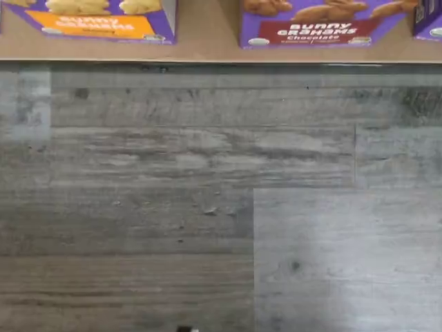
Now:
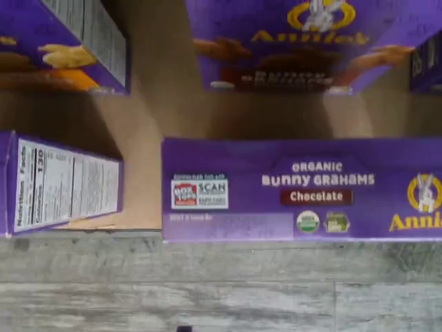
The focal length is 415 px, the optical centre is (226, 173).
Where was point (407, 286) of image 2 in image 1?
[419, 129]
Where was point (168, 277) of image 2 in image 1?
[209, 123]
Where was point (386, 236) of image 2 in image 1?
out of view
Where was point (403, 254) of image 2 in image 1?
[416, 101]
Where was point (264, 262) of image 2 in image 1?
[294, 110]
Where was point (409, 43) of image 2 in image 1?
out of view
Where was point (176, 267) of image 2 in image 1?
[216, 114]
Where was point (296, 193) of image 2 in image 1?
out of view
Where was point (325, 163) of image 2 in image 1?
out of view
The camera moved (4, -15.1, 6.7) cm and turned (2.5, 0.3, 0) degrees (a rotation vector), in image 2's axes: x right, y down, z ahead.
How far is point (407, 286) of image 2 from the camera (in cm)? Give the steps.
In image 1: (419, 129)
Lens distortion: small
Corrected for the turn = (419, 129) rotated by (-2.5, -0.3, 0) degrees = (416, 147)
Shift in y = 147 - 286 = -139 px
Pixels from centre = 147 - 173 = -26 px
Depth = (focal length · move down - pixels from centre · move ahead) / shift = (415 · (-15.1) - (-26) · 6.7) / (-139) = (-6266.5 - (-174.2)) / (-139) = -6092.3 / (-139) = 43.8 cm
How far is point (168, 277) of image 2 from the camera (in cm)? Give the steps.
In image 1: (209, 123)
Lens distortion: small
Corrected for the turn = (209, 123) rotated by (-2.5, -0.3, 0) degrees = (207, 141)
Shift in y = 141 - 277 = -136 px
Pixels from centre = 141 - 173 = -32 px
Depth = (focal length · move down - pixels from centre · move ahead) / shift = (415 · (-15.1) - (-32) · 6.7) / (-136) = (-6266.5 - (-214.4)) / (-136) = -6052.1 / (-136) = 44.5 cm
